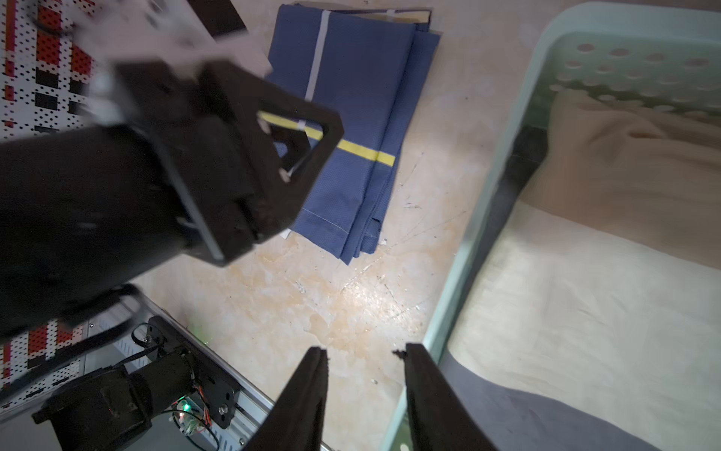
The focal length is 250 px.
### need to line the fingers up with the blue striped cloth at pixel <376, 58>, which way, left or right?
Right.

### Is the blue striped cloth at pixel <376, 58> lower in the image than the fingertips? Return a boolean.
False.

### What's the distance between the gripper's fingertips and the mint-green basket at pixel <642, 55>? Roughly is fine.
19 centimeters.

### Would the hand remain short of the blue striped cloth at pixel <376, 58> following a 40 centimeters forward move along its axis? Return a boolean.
False

